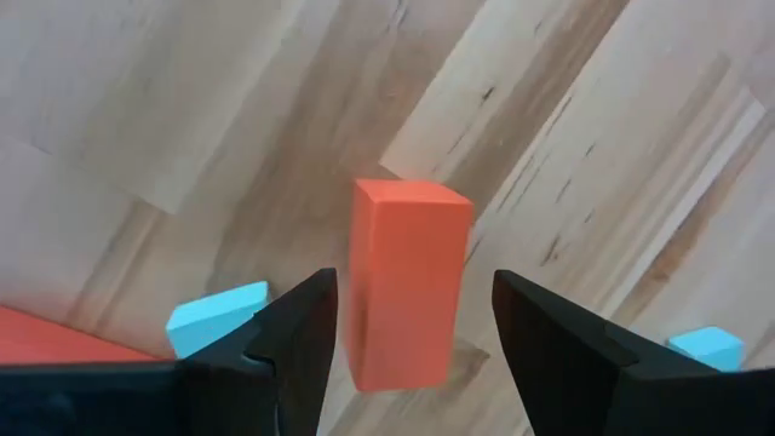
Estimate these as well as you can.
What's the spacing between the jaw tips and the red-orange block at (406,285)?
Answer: Around 1.0 centimeters.
